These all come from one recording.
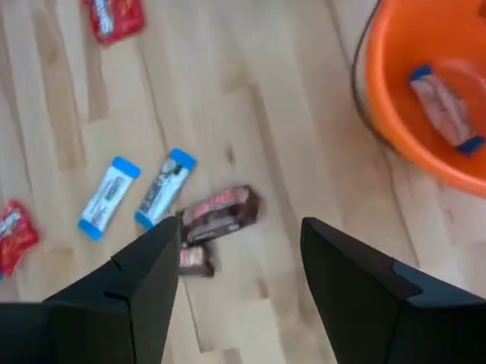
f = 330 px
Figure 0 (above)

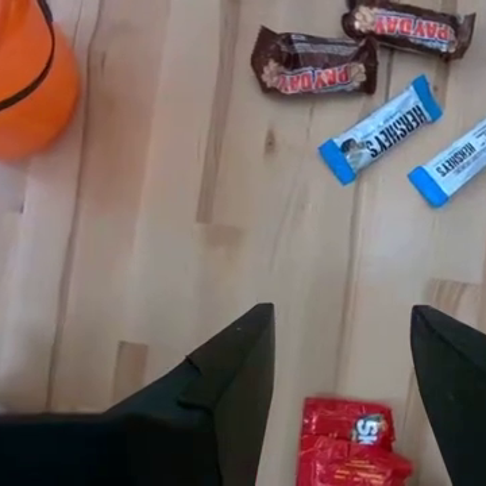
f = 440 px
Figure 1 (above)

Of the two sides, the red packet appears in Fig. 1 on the right.
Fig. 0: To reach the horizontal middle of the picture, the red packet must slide right.
